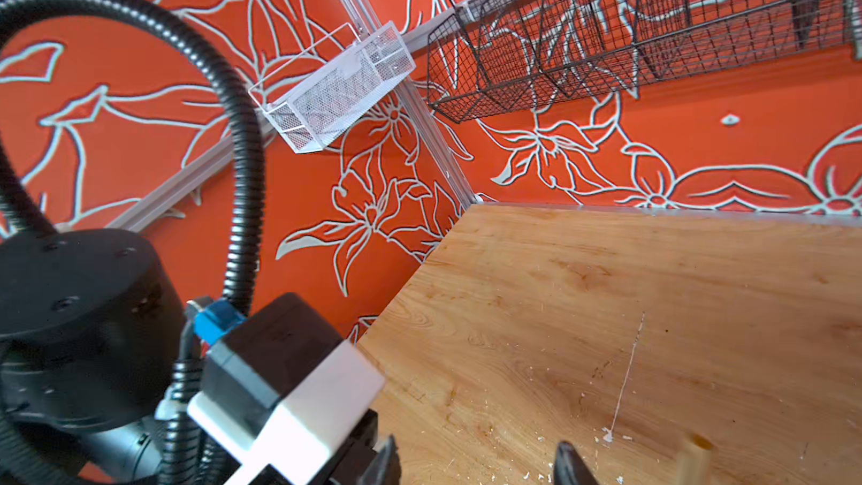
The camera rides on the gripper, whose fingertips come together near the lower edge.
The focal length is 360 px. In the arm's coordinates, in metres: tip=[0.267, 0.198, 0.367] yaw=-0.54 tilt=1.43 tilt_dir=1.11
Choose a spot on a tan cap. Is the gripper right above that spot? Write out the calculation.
Tan cap: pixel (689, 484)
Going straight down, the gripper lands: below the picture
Gap right in the picture ~ 0.055 m
Gap up in the picture ~ 0.115 m
Picture right, in the arm's axes = (cos(yaw), sin(yaw)) = (cos(-0.54), sin(-0.54)) = (0.858, -0.514)
Picture up, in the arm's axes = (-sin(yaw), cos(yaw)) = (0.514, 0.858)
Move = gap right * picture right + gap up * picture up = 0.055 * (0.858, -0.514) + 0.115 * (0.514, 0.858) = (0.106, 0.070) m
New position = tip + move = (0.267, 0.198) + (0.106, 0.070) = (0.373, 0.268) m
Distance to move = sqrt(0.106**2 + 0.070**2) = 0.127 m
Lined up (within 0.02 m)? 0.127 >= 0.02, so no
